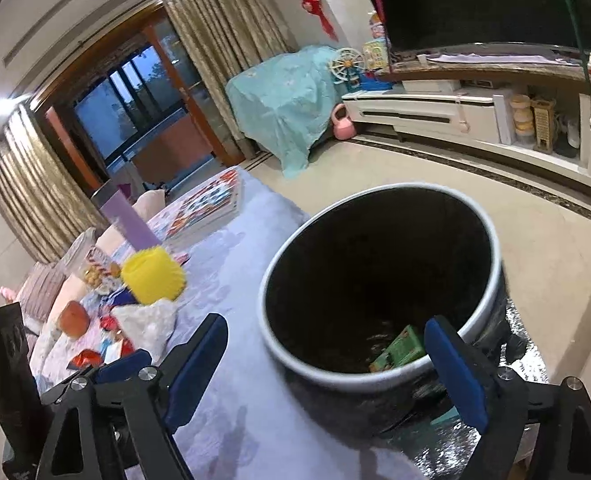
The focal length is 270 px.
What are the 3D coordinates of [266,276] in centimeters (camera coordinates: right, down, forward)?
(-2.7, 3.5, 25.9)

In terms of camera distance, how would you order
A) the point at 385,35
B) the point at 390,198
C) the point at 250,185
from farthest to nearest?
the point at 385,35
the point at 250,185
the point at 390,198

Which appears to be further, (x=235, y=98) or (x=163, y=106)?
(x=163, y=106)

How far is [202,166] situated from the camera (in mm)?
3646

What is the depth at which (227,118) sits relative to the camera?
241.1 centimetres

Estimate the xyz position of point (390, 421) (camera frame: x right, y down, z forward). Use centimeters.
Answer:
(5.4, 10.9, 13.0)

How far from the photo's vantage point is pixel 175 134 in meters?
3.441

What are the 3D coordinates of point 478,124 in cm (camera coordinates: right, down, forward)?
(73.4, -48.1, 86.2)

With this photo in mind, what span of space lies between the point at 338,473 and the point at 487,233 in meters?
0.200

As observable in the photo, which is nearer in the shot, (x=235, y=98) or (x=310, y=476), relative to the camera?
(x=310, y=476)

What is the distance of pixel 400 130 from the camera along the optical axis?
1372 mm

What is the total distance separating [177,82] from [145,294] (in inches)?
106.25

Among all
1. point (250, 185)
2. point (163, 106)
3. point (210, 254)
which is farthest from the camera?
point (163, 106)

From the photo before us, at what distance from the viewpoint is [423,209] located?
0.238 m

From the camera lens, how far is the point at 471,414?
56 millimetres

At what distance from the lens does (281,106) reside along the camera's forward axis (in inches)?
66.49

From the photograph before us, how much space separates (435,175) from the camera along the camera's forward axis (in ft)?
3.593

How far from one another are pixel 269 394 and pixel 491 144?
1179mm

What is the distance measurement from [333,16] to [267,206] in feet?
6.137

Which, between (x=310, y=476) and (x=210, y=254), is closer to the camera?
(x=310, y=476)

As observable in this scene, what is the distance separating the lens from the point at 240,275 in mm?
312

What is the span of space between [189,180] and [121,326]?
3.471 m

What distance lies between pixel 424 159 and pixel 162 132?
3.523m
